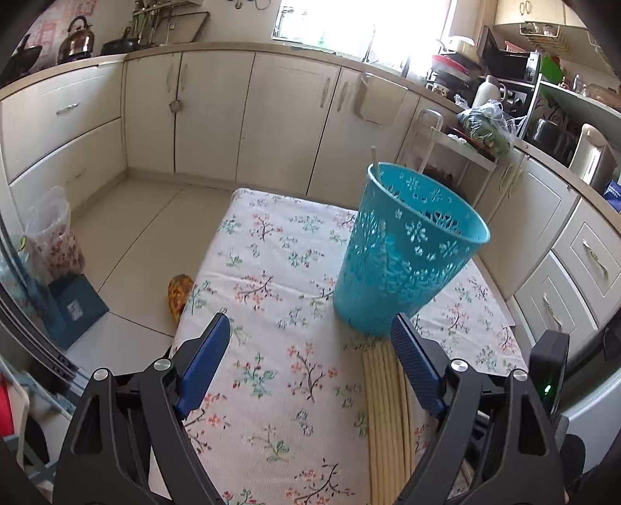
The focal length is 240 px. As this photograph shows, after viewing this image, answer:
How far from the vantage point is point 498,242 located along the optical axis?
732 mm

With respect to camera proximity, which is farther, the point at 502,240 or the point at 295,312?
the point at 502,240

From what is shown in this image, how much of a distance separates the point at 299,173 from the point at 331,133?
0.251m

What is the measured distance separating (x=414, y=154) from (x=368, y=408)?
100.4 cm

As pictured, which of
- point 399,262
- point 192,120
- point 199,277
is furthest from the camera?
point 192,120

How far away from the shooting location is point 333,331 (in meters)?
0.252

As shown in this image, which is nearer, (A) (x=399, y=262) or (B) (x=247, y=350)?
(A) (x=399, y=262)

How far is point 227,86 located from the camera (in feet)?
2.716

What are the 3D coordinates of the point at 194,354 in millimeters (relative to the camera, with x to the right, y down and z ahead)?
(-42, 38, 75)

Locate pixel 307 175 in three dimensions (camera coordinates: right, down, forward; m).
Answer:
(-0.008, -0.371, 1.122)

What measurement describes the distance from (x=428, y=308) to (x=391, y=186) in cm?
18.8

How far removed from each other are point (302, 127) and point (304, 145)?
3.44 inches

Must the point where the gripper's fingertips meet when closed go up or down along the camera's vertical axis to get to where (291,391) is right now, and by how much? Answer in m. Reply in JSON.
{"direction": "down", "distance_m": 0.091}

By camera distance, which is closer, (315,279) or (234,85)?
(315,279)

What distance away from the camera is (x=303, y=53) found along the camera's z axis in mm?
735

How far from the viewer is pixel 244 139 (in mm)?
1004

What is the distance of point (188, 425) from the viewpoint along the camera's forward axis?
137 millimetres

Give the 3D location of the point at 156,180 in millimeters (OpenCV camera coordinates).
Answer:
(-882, -413, 1138)

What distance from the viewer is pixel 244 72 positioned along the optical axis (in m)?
0.788

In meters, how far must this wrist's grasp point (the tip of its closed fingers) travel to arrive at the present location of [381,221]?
0.098

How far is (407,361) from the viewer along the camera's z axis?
0.090m

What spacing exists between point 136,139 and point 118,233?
576 mm

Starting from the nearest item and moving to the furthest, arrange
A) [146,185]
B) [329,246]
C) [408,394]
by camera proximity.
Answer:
[408,394]
[329,246]
[146,185]

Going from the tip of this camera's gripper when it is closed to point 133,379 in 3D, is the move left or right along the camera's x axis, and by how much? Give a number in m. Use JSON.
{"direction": "left", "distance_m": 0.061}

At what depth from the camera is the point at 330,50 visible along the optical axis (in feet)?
3.610

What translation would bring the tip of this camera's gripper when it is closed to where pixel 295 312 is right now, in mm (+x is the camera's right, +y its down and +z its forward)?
(-14, 32, 128)

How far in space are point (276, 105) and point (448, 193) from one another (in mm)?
926
